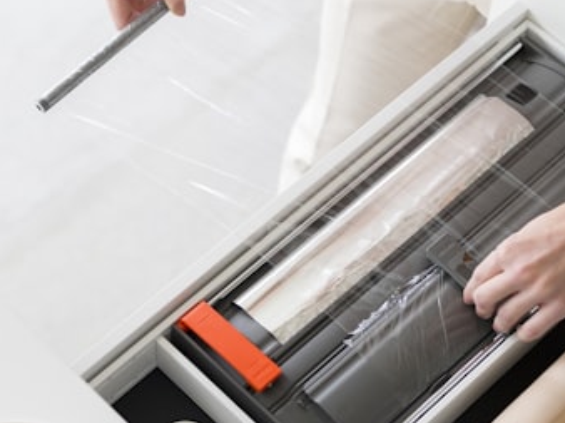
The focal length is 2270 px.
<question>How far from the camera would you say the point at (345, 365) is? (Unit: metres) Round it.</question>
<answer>1.82 metres</answer>
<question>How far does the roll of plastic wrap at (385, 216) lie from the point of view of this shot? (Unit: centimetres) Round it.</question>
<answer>189 centimetres</answer>
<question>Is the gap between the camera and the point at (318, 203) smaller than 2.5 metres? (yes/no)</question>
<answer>yes</answer>
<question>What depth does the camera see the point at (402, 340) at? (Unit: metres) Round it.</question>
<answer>1.82 metres</answer>
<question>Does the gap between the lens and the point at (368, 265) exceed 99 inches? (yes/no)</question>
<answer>no</answer>
